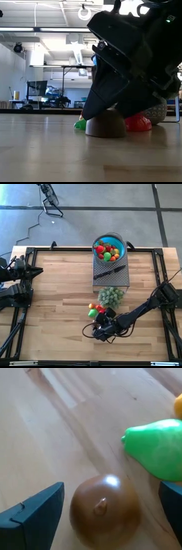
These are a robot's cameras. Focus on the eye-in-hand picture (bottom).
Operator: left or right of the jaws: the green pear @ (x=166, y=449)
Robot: right
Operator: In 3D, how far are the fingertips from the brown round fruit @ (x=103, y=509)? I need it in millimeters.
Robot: 23
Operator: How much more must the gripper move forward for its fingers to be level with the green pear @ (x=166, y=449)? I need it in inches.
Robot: 0.4
